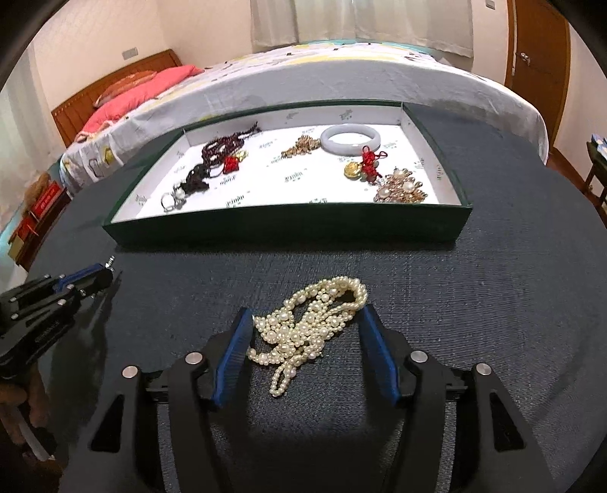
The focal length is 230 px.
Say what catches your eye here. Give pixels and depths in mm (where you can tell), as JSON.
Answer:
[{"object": "tangled pearl necklace", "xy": [303, 330]}, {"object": "tray", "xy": [288, 224], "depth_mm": 148}]

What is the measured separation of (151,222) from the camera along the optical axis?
6.20 inches

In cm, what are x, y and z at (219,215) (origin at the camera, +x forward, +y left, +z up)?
(14.5, 5.8, 2.6)

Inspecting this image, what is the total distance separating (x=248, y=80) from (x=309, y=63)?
0.142 m

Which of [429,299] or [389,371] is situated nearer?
[389,371]

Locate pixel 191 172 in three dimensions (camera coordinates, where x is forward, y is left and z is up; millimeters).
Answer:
(224, 128, 90)

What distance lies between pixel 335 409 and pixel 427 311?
7.5cm

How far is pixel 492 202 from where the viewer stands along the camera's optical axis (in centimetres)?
16.6

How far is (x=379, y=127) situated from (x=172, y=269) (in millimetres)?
285

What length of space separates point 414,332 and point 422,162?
0.556ft

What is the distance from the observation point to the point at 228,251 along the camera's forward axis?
168mm

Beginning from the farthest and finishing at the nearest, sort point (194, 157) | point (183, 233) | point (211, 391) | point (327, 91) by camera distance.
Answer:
point (327, 91), point (194, 157), point (183, 233), point (211, 391)

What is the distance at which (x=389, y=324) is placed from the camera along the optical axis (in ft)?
0.394

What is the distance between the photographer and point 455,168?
203 millimetres

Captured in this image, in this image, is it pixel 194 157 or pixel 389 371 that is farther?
pixel 194 157

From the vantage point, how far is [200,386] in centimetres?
6.3

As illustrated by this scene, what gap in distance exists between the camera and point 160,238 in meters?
0.176

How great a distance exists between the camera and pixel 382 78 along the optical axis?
1.111ft
